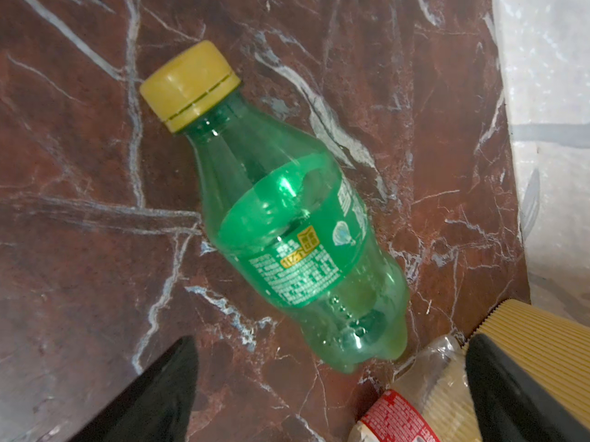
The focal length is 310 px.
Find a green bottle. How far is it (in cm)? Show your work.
Pixel: (285, 215)
Opposite edges: (176, 57), (377, 357)
Apparent size = √((377 - 176)² + (357 - 57)²) = 361 px
Actual size ≈ 14.5 cm
Distance from the camera = focal length × actual size / apparent size = 310 × 14.5 / 361 = 12.5 cm
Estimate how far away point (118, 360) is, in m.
0.138
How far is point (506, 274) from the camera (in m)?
0.341
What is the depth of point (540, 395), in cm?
6.8
